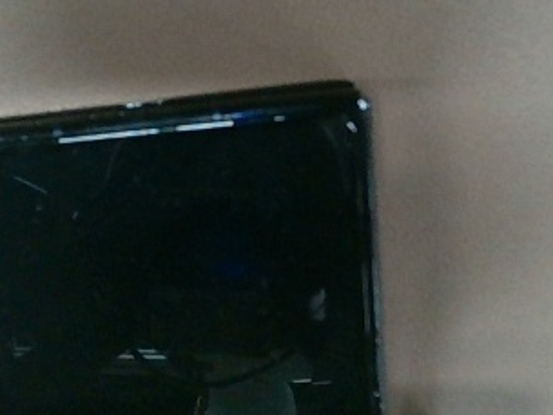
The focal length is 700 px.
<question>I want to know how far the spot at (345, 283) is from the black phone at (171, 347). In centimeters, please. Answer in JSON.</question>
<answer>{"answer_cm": 3.2}</answer>
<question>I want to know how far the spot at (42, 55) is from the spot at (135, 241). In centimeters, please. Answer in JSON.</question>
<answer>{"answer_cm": 3.4}</answer>
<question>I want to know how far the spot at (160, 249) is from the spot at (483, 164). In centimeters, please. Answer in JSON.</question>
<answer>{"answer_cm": 5.7}</answer>
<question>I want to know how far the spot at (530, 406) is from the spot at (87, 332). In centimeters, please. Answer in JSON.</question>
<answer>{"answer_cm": 8.9}</answer>
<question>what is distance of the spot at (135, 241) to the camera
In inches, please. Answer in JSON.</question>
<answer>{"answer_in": 4.6}</answer>
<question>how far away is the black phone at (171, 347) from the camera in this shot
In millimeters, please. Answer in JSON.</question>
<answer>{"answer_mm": 123}</answer>
